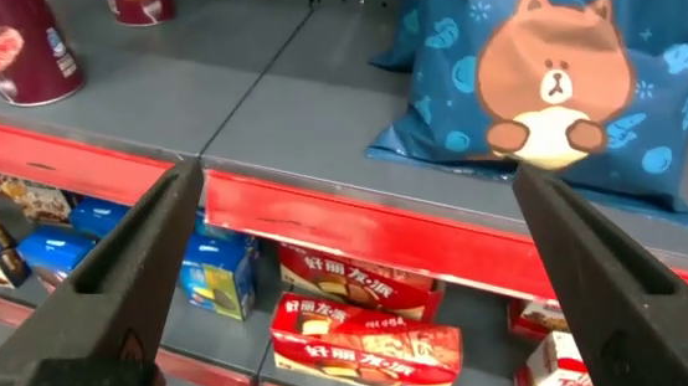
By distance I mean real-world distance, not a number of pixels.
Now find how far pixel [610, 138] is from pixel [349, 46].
Estimated: 263 mm.

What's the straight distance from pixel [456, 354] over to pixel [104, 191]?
Close to 432 mm.

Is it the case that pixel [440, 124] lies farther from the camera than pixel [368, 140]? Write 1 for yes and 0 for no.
0

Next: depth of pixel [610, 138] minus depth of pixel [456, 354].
My estimate is -268 mm.

